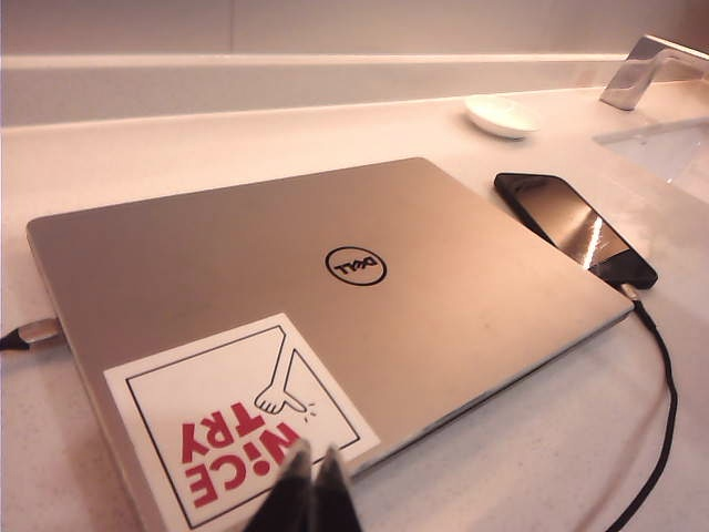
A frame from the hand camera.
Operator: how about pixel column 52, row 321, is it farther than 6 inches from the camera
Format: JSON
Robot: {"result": true}
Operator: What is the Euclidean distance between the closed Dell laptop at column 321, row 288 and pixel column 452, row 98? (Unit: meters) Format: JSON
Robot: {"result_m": 0.489}
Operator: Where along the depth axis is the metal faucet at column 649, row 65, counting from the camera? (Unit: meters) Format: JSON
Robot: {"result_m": 0.782}
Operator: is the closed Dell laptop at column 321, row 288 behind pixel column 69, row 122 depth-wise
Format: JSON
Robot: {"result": false}
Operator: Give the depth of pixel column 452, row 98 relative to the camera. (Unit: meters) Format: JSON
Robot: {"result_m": 0.693}
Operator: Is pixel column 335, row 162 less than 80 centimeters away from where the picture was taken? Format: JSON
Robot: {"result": true}
